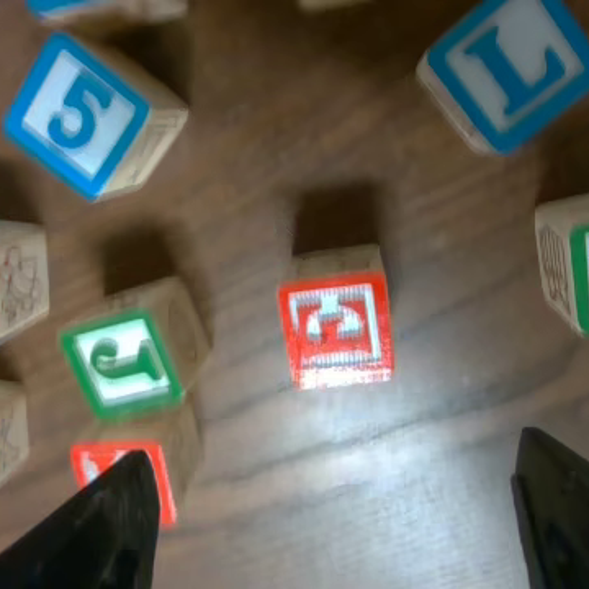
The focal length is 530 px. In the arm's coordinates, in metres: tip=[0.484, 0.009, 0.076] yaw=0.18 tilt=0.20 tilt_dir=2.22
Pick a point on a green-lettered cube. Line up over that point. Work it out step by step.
Green-lettered cube: at (138, 346)
Where the gripper would land: (339, 370)
Error right in the picture ≈ -0.057 m
Error up in the picture ≈ 0.005 m
Picture right, in the arm's axes = (cos(yaw), sin(yaw)) = (cos(0.18), sin(0.18)) = (0.984, 0.179)
Picture up, in the arm's axes = (-sin(yaw), cos(yaw)) = (-0.179, 0.984)
Move = error right * picture right + error up * picture up = -0.057 * (0.984, 0.179) + 0.005 * (-0.179, 0.984) = (-0.057, -0.005) m
Goal = tip + move = (0.484, 0.009) + (-0.057, -0.005) = (0.427, 0.004) m
Length of the move = sqrt((-0.057)^2 + (-0.005)^2) = 0.057 m
Lined up already (within 0.02 m)? 0.057 >= 0.02, so no
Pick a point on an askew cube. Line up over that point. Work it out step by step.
Askew cube: at (334, 310)
Where the gripper would land: (339, 370)
Error right in the picture ≈ -0.001 m
Error up in the picture ≈ 0.017 m
Picture right, in the arm's axes = (cos(yaw), sin(yaw)) = (cos(0.18), sin(0.18)) = (0.984, 0.179)
Picture up, in the arm's axes = (-sin(yaw), cos(yaw)) = (-0.179, 0.984)
Move = error right * picture right + error up * picture up = -0.001 * (0.984, 0.179) + 0.017 * (-0.179, 0.984) = (-0.004, 0.017) m
Goal = tip + move = (0.484, 0.009) + (-0.004, 0.017) = (0.480, 0.026) m
Length of the move = sqrt((-0.004)^2 + 0.017^2) = 0.017 m
Lined up already (within 0.02 m)? 0.017 < 0.02, so yes
